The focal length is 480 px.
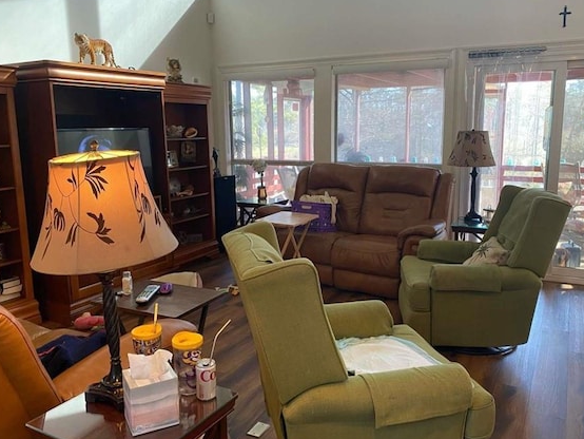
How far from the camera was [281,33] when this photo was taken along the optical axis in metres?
5.41

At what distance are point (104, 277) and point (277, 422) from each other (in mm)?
808

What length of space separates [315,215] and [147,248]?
2.96 m

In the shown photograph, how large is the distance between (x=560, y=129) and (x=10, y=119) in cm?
441

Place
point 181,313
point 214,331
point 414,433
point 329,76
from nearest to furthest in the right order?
point 414,433 < point 181,313 < point 214,331 < point 329,76

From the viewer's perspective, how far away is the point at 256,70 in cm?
566

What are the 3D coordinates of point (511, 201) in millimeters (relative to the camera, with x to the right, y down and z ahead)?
(1559, -131, 3388)

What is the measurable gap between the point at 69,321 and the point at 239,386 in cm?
165

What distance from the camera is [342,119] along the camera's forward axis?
5300mm

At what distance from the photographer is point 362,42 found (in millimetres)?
4989

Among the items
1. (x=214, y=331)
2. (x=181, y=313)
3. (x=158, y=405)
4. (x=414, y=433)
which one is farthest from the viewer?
(x=214, y=331)

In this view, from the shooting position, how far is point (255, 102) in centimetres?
586

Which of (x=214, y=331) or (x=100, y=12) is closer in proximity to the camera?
(x=214, y=331)

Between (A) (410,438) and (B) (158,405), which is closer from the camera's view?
(B) (158,405)

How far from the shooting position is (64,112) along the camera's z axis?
164 inches

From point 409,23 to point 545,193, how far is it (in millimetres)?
2534

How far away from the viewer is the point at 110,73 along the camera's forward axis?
3.83m

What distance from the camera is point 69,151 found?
3.71 m

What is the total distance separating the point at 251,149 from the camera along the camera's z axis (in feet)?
19.6

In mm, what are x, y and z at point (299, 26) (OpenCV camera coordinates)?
(88, -2108, 5287)

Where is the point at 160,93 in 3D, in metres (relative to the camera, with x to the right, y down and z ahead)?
(-1.20, -1.15, 4.46)

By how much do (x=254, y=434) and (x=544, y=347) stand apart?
2014 millimetres

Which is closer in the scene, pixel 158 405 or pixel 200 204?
pixel 158 405
